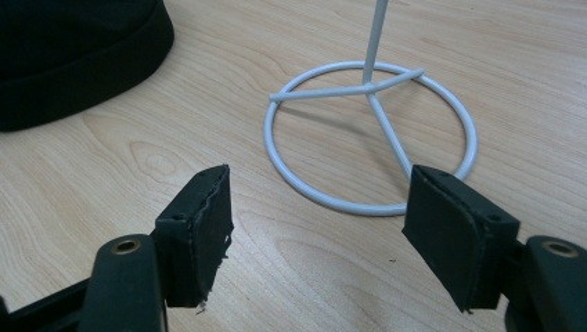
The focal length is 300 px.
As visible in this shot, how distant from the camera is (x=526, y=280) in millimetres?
61

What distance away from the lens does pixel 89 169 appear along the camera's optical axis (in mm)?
192

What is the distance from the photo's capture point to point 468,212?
0.237 feet

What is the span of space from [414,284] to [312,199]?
0.066 meters

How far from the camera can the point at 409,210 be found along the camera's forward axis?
10.6cm

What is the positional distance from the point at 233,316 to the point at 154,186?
92mm

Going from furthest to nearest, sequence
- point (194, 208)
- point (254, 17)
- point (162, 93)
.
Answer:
point (254, 17) > point (162, 93) > point (194, 208)

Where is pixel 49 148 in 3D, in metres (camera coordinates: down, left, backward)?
(-0.012, 0.168, -0.205)

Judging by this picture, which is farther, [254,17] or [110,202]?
[254,17]

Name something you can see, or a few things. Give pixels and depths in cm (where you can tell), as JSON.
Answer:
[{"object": "cap", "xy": [76, 47], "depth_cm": 21.0}, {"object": "white wire stand", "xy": [389, 134]}]

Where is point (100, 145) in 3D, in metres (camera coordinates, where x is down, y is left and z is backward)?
(-0.013, 0.131, -0.204)

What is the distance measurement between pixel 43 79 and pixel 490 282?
0.899ft

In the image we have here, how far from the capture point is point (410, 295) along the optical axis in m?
0.137

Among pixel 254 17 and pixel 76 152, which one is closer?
pixel 76 152

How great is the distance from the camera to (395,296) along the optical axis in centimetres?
13.7

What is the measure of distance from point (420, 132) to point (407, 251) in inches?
3.32

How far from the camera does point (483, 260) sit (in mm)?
68

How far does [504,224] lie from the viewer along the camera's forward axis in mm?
66
